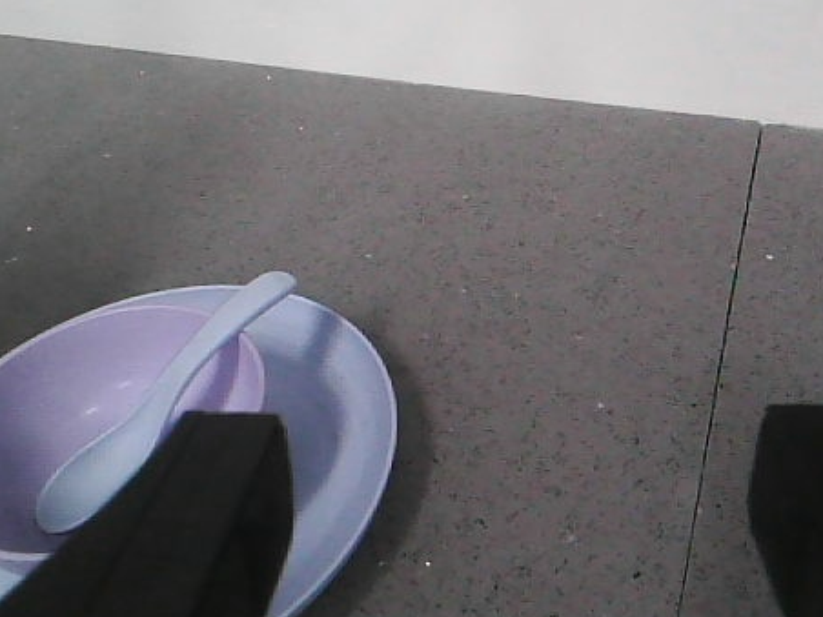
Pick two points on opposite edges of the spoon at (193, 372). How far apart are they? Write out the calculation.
Physical size ≈ 15.5 cm
Opposite edges: (40, 526), (290, 277)
Apparent size = √((290 − 40)² + (526 − 277)²) = 353 px
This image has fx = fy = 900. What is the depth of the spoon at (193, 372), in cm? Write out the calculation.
Depth = focal length × physical size ÷ apparent size = 900 × 15.5 ÷ 353 = 39.5 cm
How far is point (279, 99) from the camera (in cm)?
72.1
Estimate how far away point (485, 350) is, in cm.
49.0
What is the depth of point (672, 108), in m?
0.68
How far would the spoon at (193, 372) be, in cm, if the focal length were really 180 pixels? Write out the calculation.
Depth = focal length × physical size ÷ apparent size = 180 × 15.5 ÷ 353 = 7.9 cm
